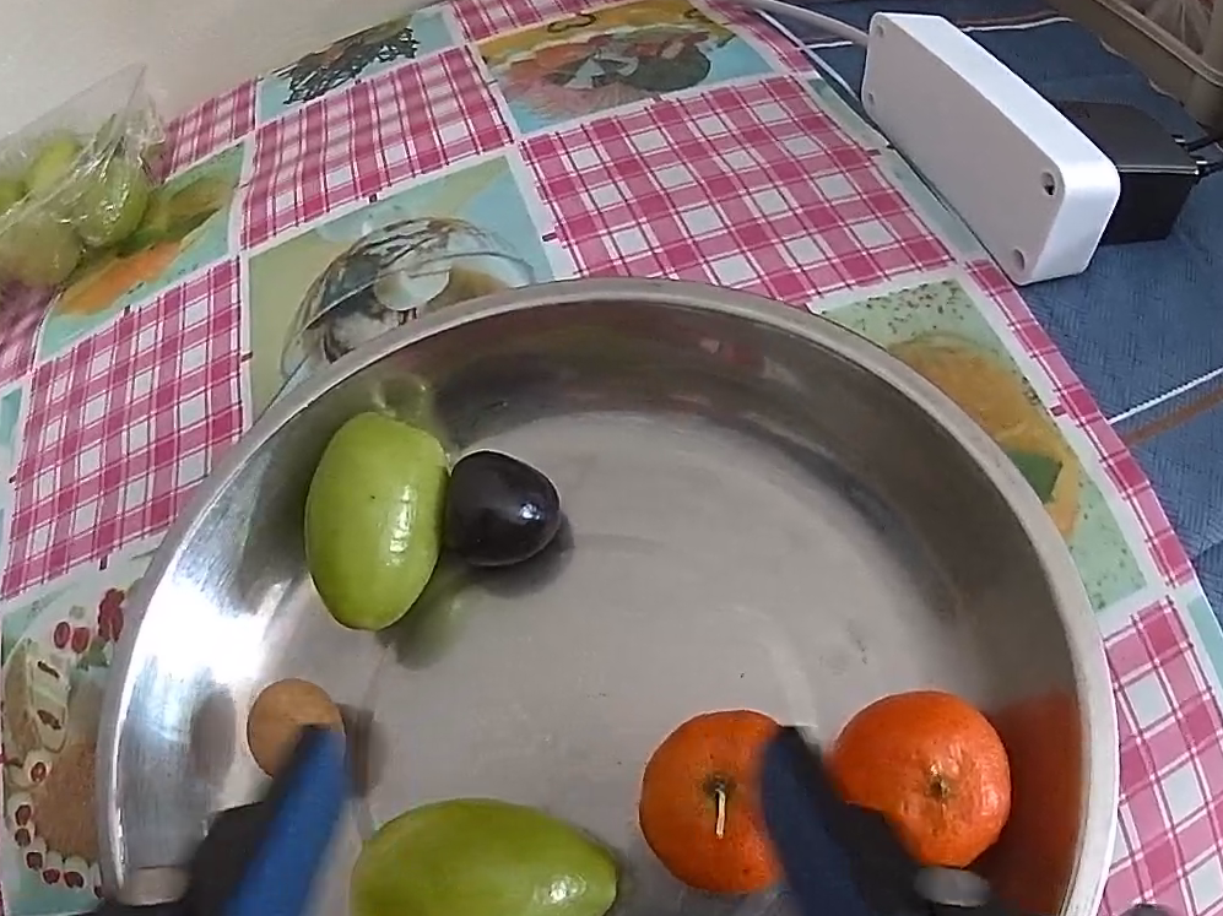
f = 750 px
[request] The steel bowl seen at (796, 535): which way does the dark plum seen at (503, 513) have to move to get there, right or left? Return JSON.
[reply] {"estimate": "right"}
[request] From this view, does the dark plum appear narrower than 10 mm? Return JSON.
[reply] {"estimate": false}
